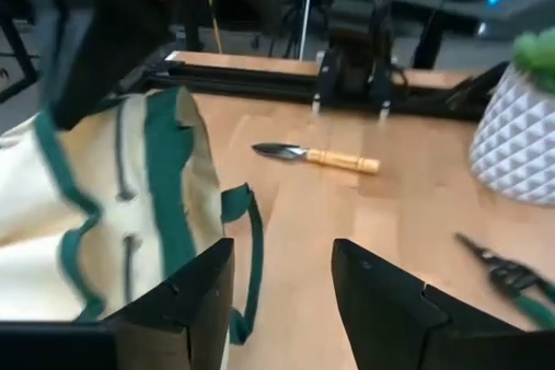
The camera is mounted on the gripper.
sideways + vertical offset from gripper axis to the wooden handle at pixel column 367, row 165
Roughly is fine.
It's 14 centimetres to the right and 7 centimetres down.
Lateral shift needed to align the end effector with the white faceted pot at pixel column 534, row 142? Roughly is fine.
My estimate is 29 centimetres to the right.
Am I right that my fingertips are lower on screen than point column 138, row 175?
Yes.
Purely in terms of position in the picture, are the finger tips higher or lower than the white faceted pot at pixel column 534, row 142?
In the picture, the finger tips appear lower than the white faceted pot at pixel column 534, row 142.
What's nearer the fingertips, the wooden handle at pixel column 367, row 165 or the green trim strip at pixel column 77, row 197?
The green trim strip is closer.
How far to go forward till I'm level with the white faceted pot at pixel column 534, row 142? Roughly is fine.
That'd be 26 centimetres.
